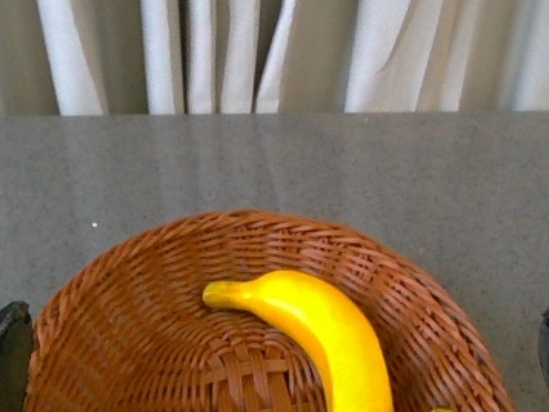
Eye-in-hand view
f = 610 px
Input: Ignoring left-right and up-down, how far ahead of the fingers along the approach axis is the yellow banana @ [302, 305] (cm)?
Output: 19.0 cm
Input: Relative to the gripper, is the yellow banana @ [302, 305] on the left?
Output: No
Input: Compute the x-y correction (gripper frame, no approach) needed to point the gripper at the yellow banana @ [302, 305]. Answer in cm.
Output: Right 2.9 cm and down 16.2 cm
